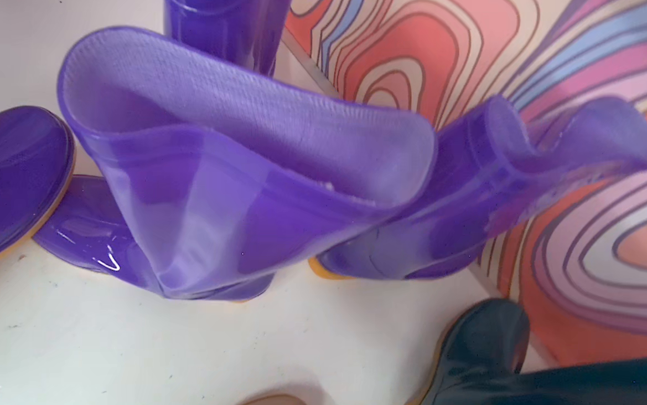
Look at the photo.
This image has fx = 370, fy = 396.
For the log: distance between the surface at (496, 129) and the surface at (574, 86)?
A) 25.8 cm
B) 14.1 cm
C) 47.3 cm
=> A
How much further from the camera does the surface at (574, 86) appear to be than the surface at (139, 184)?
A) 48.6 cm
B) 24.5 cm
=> B
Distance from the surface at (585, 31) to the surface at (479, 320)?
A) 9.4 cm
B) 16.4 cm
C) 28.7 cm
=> C
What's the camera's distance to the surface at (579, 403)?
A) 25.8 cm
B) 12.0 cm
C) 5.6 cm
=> A
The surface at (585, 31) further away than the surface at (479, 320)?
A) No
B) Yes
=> A
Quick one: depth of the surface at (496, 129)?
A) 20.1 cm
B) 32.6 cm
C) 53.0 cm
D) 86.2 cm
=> A
